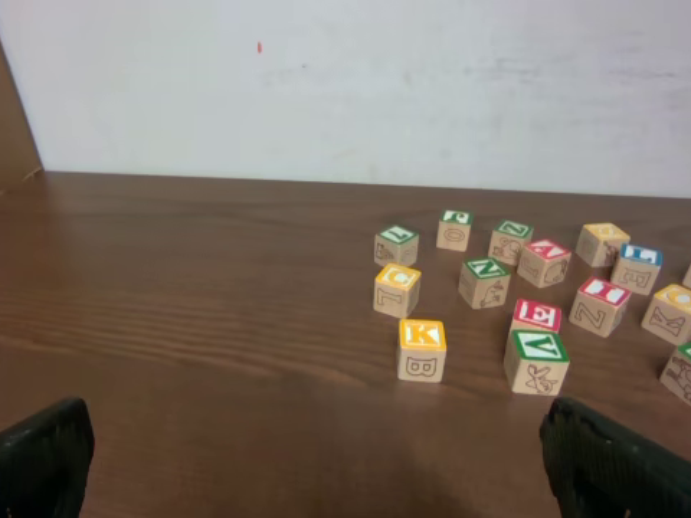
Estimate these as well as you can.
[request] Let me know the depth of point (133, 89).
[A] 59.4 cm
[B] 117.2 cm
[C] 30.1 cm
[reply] A
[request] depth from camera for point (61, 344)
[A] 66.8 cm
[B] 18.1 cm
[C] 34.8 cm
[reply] C
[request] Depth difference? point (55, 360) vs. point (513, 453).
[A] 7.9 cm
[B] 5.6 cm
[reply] B
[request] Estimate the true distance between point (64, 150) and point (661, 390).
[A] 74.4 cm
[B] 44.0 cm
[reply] A
